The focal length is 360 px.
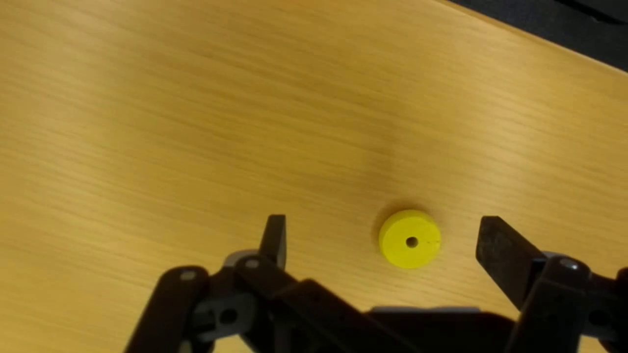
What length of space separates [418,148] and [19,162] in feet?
0.772

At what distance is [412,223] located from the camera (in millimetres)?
214

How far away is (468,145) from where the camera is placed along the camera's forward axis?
208 millimetres

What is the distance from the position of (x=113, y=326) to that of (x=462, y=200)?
25.1 cm

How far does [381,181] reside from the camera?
0.708 feet

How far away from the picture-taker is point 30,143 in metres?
0.210

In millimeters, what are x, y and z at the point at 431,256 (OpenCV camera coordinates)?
(71, 48, 220)

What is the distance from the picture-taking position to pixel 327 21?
0.187m

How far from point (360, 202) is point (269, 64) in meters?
0.096

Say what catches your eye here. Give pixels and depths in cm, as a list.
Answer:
- yellow block [407,253]: 21.9 cm

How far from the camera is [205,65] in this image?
196 millimetres

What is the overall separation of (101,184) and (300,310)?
0.604ft

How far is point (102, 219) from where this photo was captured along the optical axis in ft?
0.739

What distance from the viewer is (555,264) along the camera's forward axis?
114mm

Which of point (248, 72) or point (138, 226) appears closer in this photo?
point (248, 72)

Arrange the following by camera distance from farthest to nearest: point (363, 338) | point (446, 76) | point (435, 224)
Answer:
point (435, 224)
point (446, 76)
point (363, 338)

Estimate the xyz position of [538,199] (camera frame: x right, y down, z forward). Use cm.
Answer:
(13.6, 1.3, 21.8)

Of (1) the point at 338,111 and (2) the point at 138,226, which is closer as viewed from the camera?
(1) the point at 338,111
